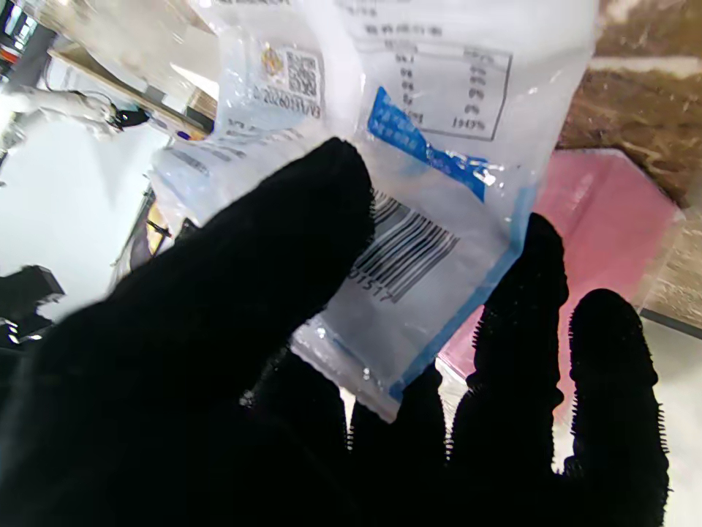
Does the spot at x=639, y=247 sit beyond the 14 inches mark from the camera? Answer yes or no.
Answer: No
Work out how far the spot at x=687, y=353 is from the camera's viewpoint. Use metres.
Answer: 0.449 metres
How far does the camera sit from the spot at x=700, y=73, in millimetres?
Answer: 91 millimetres
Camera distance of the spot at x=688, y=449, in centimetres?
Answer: 42.0 centimetres
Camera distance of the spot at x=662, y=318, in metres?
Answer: 0.463 metres
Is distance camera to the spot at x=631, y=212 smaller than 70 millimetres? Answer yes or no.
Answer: No
